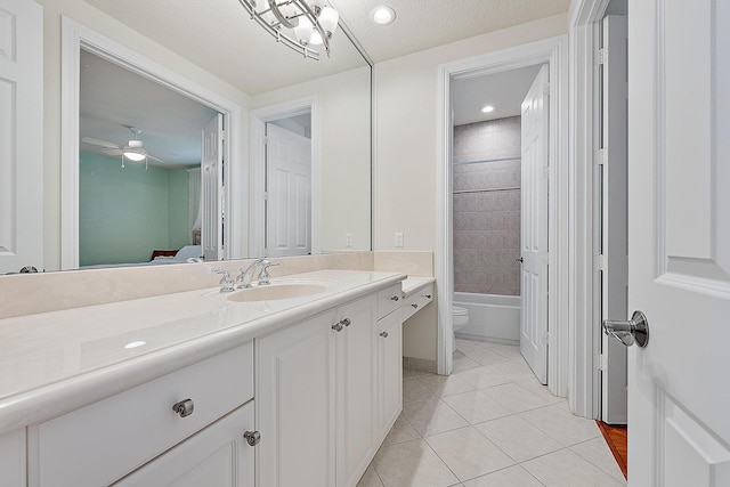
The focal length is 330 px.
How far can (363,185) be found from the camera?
8.23 feet

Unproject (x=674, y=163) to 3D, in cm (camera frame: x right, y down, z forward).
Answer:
(46, -12, 48)

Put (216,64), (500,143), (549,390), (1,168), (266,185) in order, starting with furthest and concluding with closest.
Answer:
(500,143)
(549,390)
(266,185)
(216,64)
(1,168)

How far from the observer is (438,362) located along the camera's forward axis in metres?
2.42

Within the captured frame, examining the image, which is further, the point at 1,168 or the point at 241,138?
the point at 241,138

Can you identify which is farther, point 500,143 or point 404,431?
point 500,143

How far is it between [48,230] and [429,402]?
1974mm

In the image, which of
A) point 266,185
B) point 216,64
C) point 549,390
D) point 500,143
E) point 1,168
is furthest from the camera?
point 500,143

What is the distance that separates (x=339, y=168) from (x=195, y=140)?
114 centimetres

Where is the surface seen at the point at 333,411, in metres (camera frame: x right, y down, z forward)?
(-0.10, 0.55, 1.07)

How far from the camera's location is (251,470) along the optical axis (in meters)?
0.73

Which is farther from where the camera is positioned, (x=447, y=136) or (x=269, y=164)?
(x=447, y=136)

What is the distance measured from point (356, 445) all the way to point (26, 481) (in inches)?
40.5

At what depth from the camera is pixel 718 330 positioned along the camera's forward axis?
388 millimetres

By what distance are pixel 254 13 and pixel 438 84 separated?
4.48 feet

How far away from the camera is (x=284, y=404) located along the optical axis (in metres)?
0.84

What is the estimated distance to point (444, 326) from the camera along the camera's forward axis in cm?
240

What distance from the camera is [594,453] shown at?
4.99ft

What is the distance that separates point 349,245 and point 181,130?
1.36 metres

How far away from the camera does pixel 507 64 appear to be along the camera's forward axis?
2229 mm

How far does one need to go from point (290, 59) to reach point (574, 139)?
163 centimetres

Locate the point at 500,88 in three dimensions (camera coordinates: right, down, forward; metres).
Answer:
(1.24, -1.42, 2.99)

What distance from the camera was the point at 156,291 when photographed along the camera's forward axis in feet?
3.66
